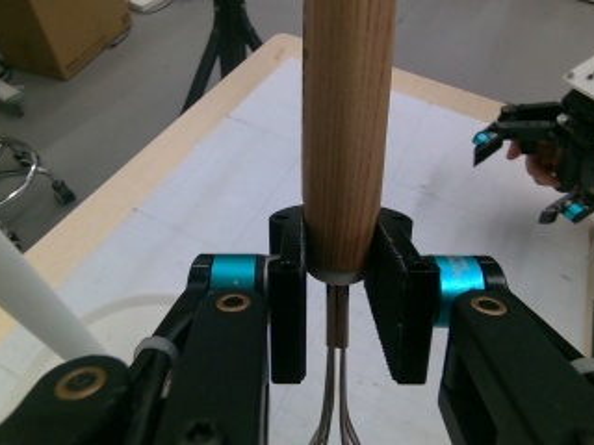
What distance separates point 162,217 from the camera? (in millimeters) Tell me briefly.
Roughly 471mm.
Which sits in front relative to the camera, point 180,58 or point 398,405? Answer in a sentence.
That's point 398,405.
Estimate how far from the lens point 505,97 is. (in millimeters) Tell me briefly.
1828mm.
